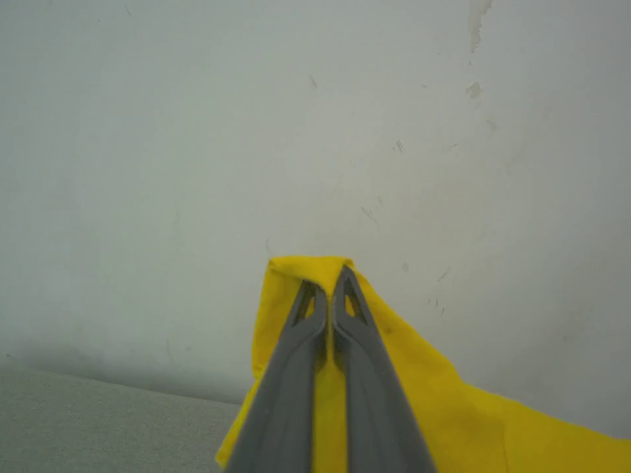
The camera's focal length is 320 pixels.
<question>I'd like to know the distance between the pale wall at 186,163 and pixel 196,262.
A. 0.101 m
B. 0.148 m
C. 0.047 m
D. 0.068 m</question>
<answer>B</answer>
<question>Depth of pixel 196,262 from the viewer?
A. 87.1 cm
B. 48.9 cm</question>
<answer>B</answer>
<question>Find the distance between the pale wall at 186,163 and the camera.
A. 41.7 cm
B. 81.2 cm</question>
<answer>A</answer>
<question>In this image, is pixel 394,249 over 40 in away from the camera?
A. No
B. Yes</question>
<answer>A</answer>
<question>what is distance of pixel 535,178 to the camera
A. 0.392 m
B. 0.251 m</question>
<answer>A</answer>
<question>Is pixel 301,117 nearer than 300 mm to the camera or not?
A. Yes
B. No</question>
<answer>B</answer>
